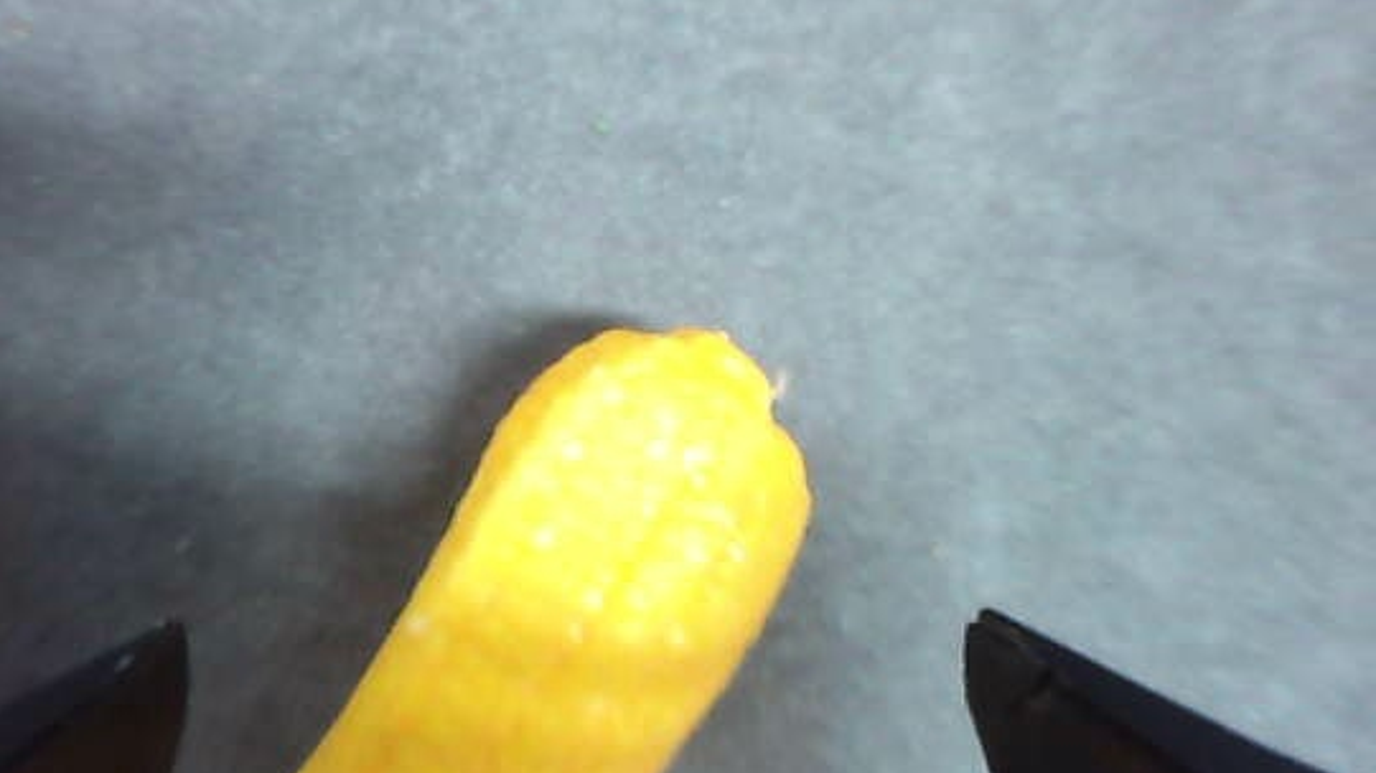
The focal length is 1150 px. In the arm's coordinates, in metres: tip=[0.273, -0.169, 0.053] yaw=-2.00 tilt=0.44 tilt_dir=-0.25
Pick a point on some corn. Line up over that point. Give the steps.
Corn: pixel (540, 728)
Spot straight below the gripper: (582, 653)
Offset right in the image ~ -0.005 m
Offset up in the image ~ -0.009 m
Image right, in the arm's axes = (cos(yaw), sin(yaw)) = (cos(-2.00), sin(-2.00)) = (-0.416, -0.909)
Image up, in the arm's axes = (-sin(yaw), cos(yaw)) = (0.909, -0.416)
Move = offset right * image right + offset up * image up = -0.005 * (-0.416, -0.909) + (-0.009) * (0.909, -0.416) = (-0.006, 0.008) m
Target = tip + move = (0.273, -0.169) + (-0.006, 0.008) = (0.267, -0.161) m
Distance to move = sqrt((-0.006)**2 + 0.008**2) = 0.010 m
Already lined up (within 0.02 m)? 0.010 < 0.02, so yes
